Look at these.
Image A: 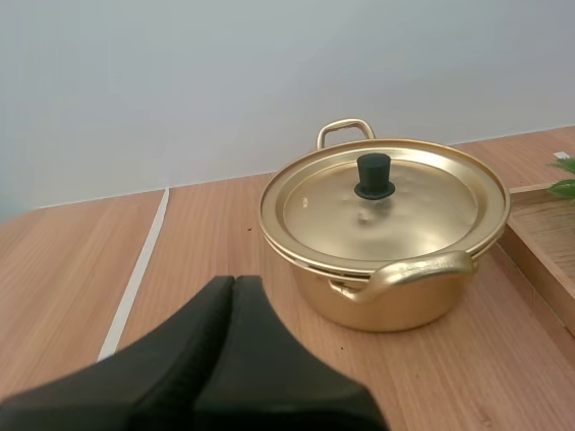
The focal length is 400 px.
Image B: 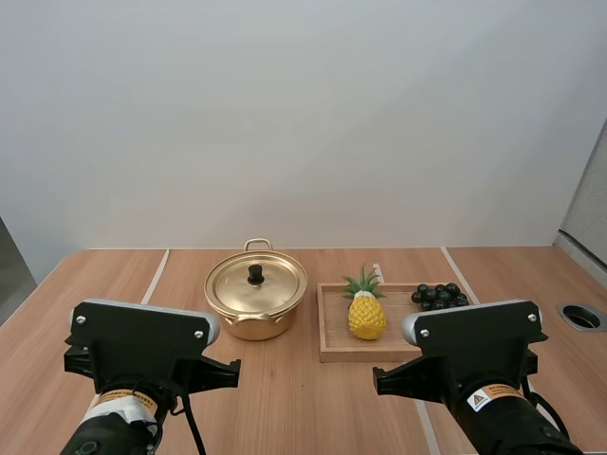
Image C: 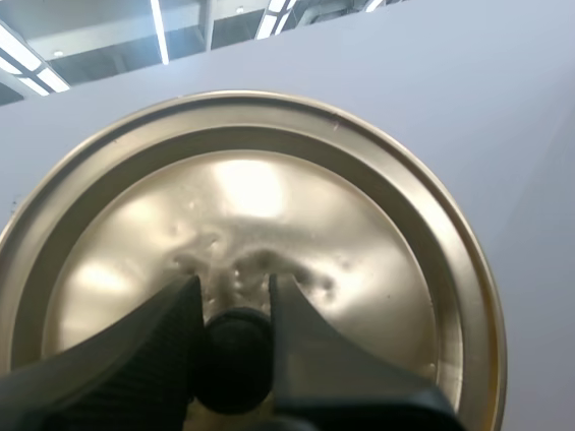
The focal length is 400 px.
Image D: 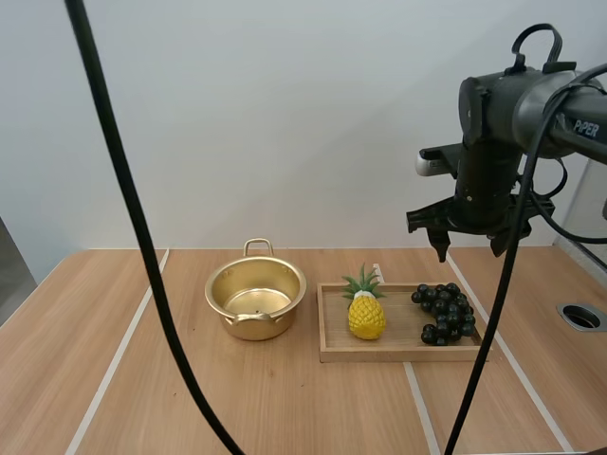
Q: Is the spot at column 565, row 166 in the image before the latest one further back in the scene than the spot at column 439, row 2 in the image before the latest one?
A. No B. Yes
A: B.
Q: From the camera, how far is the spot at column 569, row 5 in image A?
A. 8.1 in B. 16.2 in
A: B.
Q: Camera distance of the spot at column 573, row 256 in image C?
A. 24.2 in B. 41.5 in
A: A.
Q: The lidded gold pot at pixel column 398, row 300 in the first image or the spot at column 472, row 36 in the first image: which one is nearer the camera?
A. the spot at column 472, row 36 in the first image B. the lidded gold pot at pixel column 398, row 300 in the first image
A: B.
